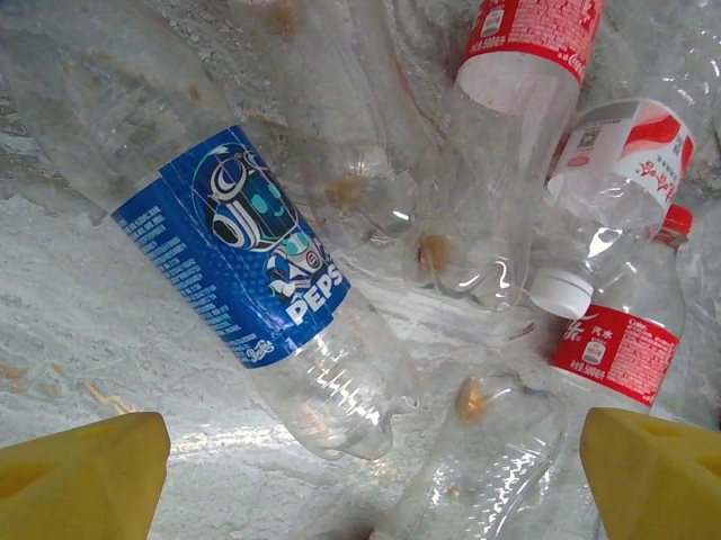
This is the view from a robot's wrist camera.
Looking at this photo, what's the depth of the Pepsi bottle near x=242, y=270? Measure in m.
0.154 m
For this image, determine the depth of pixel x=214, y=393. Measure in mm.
211 mm
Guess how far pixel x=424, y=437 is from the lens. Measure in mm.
266 mm
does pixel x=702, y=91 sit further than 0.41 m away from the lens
no
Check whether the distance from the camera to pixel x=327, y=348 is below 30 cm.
yes
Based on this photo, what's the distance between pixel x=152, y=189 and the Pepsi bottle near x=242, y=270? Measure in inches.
1.5 in
